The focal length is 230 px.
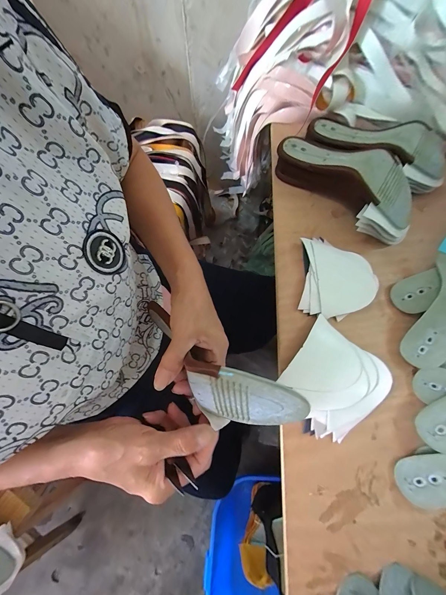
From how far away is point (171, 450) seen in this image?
0.696 ft

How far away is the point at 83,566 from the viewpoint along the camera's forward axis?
80.4cm

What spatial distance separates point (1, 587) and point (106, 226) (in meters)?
0.73

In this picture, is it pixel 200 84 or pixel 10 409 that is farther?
pixel 200 84

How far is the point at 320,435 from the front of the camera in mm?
313

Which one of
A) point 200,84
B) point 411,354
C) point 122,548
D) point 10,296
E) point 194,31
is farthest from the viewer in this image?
point 122,548

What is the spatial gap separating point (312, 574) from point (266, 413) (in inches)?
10.18

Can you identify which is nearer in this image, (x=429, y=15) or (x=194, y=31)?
(x=429, y=15)

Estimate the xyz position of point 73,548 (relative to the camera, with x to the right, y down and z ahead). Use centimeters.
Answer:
(-52.1, 87.5, 81.6)

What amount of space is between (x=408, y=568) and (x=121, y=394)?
1.394ft

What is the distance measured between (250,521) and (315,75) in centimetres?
119.3

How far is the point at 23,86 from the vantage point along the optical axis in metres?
0.14

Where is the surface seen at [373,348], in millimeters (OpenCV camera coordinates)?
(221, 75, 343)

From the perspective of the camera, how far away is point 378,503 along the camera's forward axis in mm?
299

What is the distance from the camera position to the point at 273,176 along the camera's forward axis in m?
0.42

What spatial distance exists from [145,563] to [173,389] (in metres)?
1.02

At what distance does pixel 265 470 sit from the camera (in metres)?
0.89

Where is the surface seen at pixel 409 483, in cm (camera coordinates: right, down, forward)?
(23.7, 23.6, 29.7)

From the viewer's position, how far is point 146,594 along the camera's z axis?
0.79 m

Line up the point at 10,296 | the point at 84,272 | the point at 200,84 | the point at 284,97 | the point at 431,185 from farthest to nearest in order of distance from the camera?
1. the point at 200,84
2. the point at 284,97
3. the point at 431,185
4. the point at 84,272
5. the point at 10,296

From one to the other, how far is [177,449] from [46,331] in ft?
0.49

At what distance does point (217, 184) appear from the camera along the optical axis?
109.4 centimetres

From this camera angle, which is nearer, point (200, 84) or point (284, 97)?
point (284, 97)
